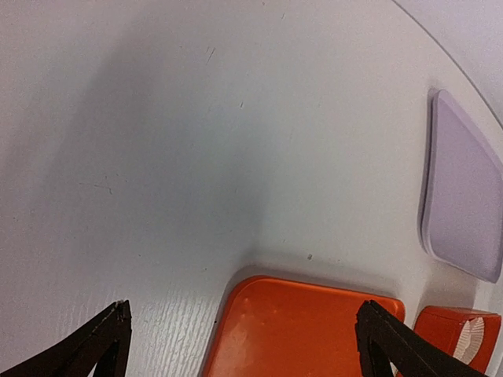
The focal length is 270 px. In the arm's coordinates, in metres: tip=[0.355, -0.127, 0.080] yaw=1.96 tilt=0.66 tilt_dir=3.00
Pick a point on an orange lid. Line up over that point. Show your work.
Orange lid: at (284, 327)
Where the gripper would land: (200, 278)
Offset right in the picture ≈ 0.060 m
Offset up in the picture ≈ -0.043 m
Picture right, in the arm's axes = (cos(yaw), sin(yaw)) = (cos(1.96), sin(1.96)) = (-0.379, 0.925)
Picture up, in the arm's axes = (-sin(yaw), cos(yaw)) = (-0.925, -0.379)
Move = offset right × picture right + offset up × picture up = 0.060 × (-0.379, 0.925) + (-0.043) × (-0.925, -0.379) = (0.017, 0.072) m
Target = tip + move = (0.355, -0.127) + (0.017, 0.072) = (0.372, -0.055) m
Distance to move = √(0.017² + 0.072²) = 0.074 m
Lined up before the move (within 0.02 m)? 0.074 ≥ 0.02, so no
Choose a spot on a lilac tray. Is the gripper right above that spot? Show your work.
Lilac tray: at (461, 225)
Where the gripper would land: (200, 278)
Offset right in the picture ≈ 0.333 m
Offset up in the picture ≈ 0.018 m
Picture right, in the arm's axes = (cos(yaw), sin(yaw)) = (cos(1.96), sin(1.96)) = (-0.379, 0.925)
Picture up, in the arm's axes = (-sin(yaw), cos(yaw)) = (-0.925, -0.379)
Move = offset right × picture right + offset up × picture up = 0.333 × (-0.379, 0.925) + 0.018 × (-0.925, -0.379) = (-0.143, 0.301) m
Target = tip + move = (0.355, -0.127) + (-0.143, 0.301) = (0.212, 0.174) m
Distance to move = √((-0.143)² + 0.301²) = 0.333 m
Lined up (within 0.02 m)? 0.333 ≥ 0.02, so no
